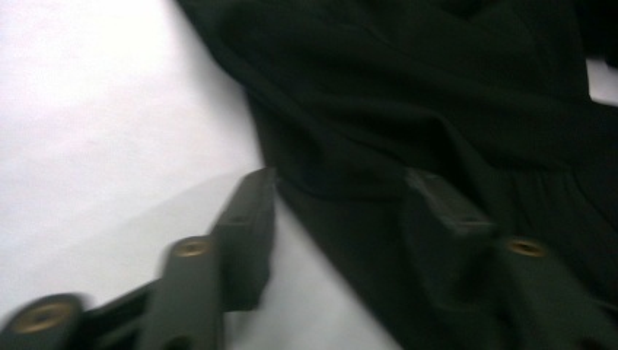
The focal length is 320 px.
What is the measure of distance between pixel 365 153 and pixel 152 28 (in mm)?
104

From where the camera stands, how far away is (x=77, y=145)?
10.8 centimetres

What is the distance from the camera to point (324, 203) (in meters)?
0.10

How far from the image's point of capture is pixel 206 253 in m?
0.06

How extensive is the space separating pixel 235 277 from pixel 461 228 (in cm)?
5.0

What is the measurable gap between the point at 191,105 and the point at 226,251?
7.8 centimetres

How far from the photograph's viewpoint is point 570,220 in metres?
0.16

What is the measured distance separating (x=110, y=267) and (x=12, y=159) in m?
0.05

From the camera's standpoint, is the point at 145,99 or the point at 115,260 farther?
the point at 145,99

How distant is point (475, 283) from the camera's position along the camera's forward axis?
0.07 m

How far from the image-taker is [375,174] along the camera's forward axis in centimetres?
11.4

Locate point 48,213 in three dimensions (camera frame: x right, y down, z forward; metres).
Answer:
(-0.081, 0.012, 0.098)

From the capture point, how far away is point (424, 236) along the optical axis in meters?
0.08

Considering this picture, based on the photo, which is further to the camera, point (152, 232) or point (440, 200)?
point (152, 232)

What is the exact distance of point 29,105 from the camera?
0.360 ft

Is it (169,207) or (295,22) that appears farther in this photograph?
(295,22)

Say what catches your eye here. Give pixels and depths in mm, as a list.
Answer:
- black cloth (437, 88): 166 mm

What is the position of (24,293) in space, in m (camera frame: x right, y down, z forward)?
(-0.081, 0.033, 0.089)
